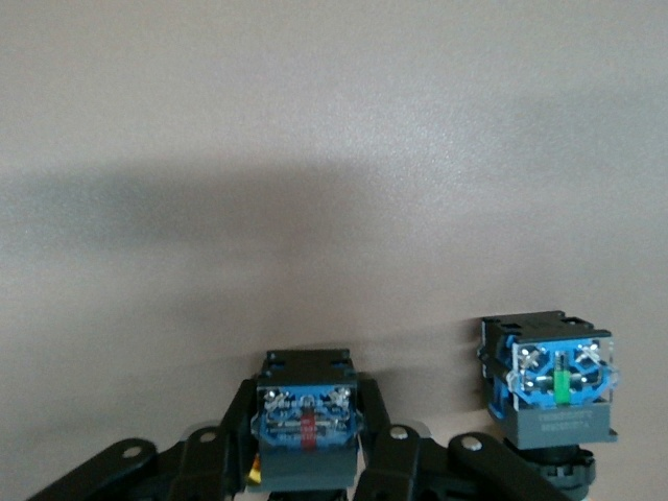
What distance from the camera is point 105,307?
148 millimetres

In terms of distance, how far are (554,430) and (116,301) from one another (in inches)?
6.28

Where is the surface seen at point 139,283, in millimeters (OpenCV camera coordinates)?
(-72, 11, 147)

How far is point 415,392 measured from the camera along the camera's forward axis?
0.521ft

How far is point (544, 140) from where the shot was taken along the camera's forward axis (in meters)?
0.146

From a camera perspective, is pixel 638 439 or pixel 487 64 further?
pixel 638 439

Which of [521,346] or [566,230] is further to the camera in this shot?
[566,230]

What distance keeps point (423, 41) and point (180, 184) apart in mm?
98

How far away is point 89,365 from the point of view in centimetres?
15.1

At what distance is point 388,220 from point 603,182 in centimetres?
8.2

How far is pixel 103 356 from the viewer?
15.1 cm

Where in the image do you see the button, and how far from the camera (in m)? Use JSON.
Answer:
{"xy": [308, 419], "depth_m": 0.132}

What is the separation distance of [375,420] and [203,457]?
0.051 meters

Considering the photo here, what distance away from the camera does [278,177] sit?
0.471ft

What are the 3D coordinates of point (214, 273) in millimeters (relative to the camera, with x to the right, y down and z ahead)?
(-45, 8, 148)

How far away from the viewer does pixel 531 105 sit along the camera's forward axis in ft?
0.472

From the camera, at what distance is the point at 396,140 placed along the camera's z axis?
0.144 metres
